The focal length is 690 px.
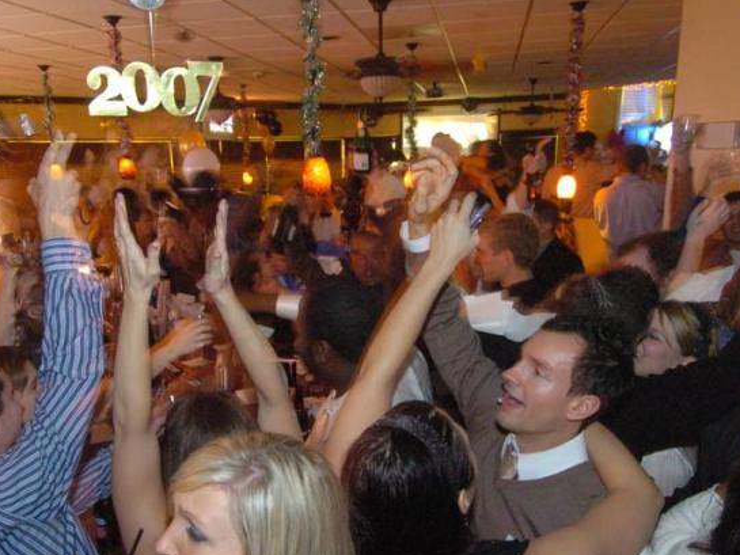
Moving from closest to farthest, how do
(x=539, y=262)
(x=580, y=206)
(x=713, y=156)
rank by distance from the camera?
(x=539, y=262) → (x=713, y=156) → (x=580, y=206)

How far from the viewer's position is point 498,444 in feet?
6.19

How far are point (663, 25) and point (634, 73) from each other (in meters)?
5.06

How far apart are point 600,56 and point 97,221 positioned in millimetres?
7328

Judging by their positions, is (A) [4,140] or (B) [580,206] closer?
(B) [580,206]

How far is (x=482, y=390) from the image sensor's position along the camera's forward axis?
2.02 metres

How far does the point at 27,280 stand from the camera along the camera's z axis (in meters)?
2.84

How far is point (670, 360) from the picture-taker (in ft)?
7.84

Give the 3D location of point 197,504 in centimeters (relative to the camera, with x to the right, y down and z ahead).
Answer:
(-30, 39, 113)

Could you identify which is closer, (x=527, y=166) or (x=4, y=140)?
(x=527, y=166)

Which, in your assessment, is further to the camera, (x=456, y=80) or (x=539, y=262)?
(x=456, y=80)

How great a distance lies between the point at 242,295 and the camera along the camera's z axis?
3.42m

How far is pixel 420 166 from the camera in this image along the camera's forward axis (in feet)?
6.01

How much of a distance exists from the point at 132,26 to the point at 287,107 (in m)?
9.84

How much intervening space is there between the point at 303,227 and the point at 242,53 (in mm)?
2688

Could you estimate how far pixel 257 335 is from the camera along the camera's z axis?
74.3 inches

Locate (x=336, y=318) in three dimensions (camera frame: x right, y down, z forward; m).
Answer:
(-0.11, 0.13, 2.09)

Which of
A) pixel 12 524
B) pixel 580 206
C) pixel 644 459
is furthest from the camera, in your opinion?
pixel 580 206

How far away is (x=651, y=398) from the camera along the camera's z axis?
1927 millimetres

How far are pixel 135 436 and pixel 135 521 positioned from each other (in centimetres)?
21

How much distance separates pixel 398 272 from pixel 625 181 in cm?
353

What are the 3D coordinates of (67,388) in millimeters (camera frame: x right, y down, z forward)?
(-735, 270, 1597)

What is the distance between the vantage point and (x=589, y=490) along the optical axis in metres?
1.61
